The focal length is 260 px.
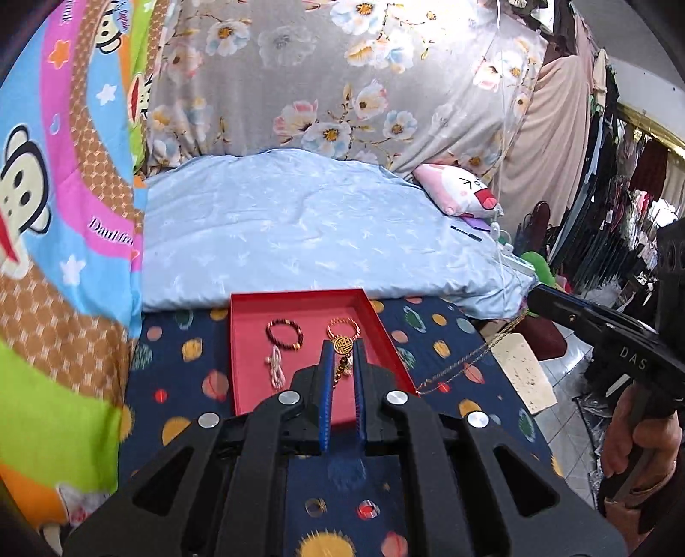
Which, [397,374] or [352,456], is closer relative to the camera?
[352,456]

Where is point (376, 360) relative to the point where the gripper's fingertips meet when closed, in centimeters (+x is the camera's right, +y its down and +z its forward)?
(5.8, 10.2, 29.5)

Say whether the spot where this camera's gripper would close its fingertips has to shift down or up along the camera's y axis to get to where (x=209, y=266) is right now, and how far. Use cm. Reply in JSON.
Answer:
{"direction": "up", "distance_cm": 5.7}

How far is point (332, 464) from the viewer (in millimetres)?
272

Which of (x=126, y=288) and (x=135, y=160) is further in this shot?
(x=135, y=160)

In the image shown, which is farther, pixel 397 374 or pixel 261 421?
pixel 397 374

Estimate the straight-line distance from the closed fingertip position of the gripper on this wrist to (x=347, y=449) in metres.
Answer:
0.25

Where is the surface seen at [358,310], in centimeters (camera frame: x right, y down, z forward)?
(3.0, 6.1, 50.3)

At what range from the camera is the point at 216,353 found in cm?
36.6

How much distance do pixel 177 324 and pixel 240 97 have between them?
892 mm

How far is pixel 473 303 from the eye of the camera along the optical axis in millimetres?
660

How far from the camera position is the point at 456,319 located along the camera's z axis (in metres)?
0.56

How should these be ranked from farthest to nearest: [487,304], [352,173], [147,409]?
[352,173] > [487,304] > [147,409]

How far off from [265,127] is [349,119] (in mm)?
364

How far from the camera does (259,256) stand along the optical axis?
0.52 m

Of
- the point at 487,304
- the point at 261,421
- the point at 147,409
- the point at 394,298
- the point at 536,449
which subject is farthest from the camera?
the point at 487,304

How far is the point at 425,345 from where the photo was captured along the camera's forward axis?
0.48 m

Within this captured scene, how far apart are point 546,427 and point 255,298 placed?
1559 millimetres

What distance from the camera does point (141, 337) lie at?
34.6 centimetres

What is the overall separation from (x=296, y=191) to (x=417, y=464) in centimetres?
88.7

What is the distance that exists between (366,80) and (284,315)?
0.98 metres

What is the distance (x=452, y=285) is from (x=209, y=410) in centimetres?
58.4

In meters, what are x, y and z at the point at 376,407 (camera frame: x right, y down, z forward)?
(0.011, 0.042, 0.078)

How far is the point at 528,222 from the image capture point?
113.9cm

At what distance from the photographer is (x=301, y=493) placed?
0.23 metres

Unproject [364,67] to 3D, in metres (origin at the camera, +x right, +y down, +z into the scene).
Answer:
(0.087, -0.850, 0.812)

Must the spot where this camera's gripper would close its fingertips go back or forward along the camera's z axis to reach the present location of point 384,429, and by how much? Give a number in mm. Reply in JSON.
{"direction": "back", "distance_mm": 60}
